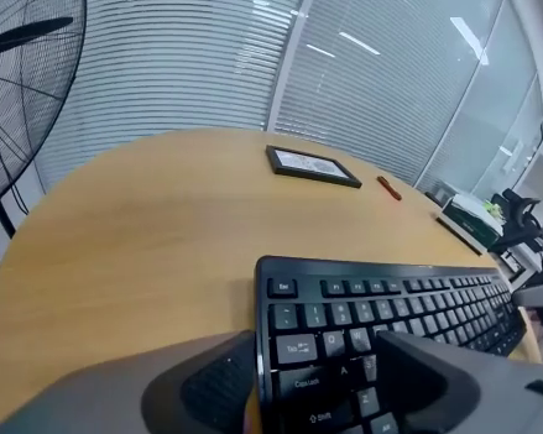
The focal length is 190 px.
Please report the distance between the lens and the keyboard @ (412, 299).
About 9.9 cm from the camera.
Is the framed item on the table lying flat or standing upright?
The framed item is lying flat on the table.
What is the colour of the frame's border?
Black.
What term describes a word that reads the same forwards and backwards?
A palindrome.
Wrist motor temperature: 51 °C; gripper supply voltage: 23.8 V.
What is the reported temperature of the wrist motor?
The wrist motor temperature is reported as 51 °C.
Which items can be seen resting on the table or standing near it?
A keyboard, a framed item, a small red object and a fan with a wire guard can be seen.
